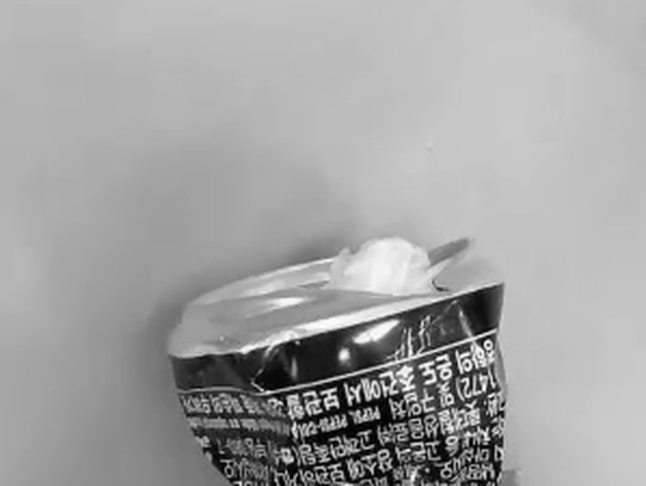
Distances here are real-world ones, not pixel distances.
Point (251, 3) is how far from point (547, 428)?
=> Around 11.2 cm
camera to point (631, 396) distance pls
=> Around 16.9 cm
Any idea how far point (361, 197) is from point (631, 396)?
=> Around 7.8 cm
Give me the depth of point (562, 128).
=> Around 16.5 cm
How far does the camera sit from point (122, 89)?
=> Around 15.4 cm
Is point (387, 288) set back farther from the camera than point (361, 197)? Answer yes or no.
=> No
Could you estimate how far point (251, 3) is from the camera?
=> Around 15.7 cm
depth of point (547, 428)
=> Around 16.6 cm
